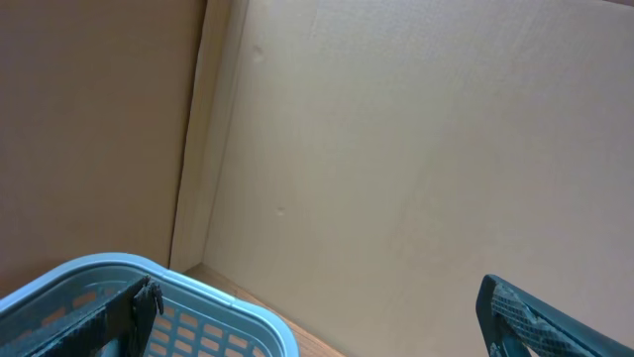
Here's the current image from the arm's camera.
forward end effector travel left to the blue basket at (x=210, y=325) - 223 mm.
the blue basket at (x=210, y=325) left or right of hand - Left.
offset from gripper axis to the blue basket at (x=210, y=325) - Left 141 mm, down 287 mm.
